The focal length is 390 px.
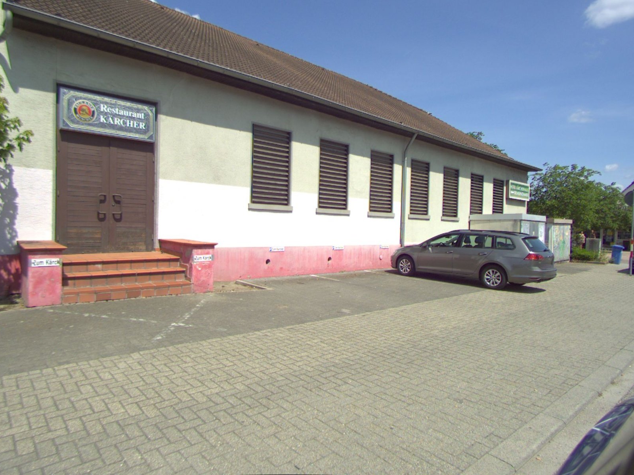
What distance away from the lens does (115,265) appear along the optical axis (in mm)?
6972

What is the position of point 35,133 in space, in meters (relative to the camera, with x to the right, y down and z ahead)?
(-5.18, -1.85, 6.86)

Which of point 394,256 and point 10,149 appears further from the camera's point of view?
point 394,256

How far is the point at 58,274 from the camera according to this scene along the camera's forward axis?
5842 mm

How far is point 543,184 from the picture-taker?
28.8 meters

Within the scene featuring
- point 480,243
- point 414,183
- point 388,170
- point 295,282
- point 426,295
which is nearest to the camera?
point 426,295

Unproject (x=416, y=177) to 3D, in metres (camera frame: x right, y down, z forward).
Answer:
(3.85, -2.27, 15.63)

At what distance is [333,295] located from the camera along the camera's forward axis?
8.21 meters

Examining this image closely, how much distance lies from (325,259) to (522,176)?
1561 centimetres

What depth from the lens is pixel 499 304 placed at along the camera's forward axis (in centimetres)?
808

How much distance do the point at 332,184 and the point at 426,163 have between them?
17.4 feet

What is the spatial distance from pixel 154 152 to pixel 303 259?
502 cm

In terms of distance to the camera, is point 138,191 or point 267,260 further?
point 267,260

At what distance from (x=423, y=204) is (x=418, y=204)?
0.33 metres

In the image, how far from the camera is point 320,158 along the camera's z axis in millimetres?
11847

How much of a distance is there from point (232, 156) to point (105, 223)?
341 centimetres

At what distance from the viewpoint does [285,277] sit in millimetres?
10681

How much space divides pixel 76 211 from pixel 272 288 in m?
4.24

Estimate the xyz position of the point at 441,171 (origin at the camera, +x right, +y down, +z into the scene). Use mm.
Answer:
(5095, -2623, 16619)

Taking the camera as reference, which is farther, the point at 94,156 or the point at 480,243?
the point at 480,243

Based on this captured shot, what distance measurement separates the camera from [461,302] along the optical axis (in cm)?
824

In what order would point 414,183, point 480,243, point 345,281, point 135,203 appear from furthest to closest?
point 414,183 → point 480,243 → point 345,281 → point 135,203

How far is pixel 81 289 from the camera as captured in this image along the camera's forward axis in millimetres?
6227
